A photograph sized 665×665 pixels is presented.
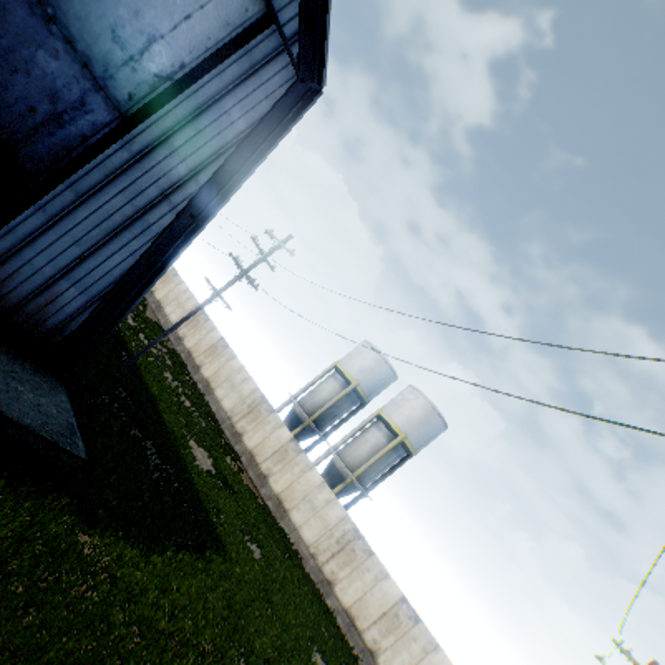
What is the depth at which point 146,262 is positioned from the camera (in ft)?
48.0

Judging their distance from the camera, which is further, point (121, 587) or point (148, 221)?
point (148, 221)

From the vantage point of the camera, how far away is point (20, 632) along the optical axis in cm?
802

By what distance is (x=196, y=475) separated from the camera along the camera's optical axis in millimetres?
22160

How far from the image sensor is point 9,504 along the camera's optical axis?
9.32m

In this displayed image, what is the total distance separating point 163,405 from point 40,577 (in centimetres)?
1619

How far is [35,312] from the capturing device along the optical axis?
1356 centimetres

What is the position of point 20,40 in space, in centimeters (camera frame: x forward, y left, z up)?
(994, 639, 597)

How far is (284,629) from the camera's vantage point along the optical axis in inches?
784

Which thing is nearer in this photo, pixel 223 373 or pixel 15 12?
pixel 15 12

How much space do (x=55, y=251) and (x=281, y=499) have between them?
22.9m

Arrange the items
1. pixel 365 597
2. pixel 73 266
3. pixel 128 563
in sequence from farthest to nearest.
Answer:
pixel 365 597
pixel 73 266
pixel 128 563

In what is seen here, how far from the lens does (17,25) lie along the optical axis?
9.77 m

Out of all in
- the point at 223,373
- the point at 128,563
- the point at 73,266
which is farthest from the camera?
the point at 223,373

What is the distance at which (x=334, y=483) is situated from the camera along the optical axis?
3871 centimetres

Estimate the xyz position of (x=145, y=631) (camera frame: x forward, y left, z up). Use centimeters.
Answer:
(1145, 413, -647)

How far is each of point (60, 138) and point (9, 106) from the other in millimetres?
1212

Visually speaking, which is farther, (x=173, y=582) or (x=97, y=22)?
(x=173, y=582)

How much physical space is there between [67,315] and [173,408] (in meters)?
13.3

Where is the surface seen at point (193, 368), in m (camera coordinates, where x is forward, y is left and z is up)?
(39.83, 10.84, -2.76)

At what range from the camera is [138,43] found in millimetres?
11247

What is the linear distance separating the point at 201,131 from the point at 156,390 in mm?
16344

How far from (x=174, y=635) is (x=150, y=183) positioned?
10815 millimetres
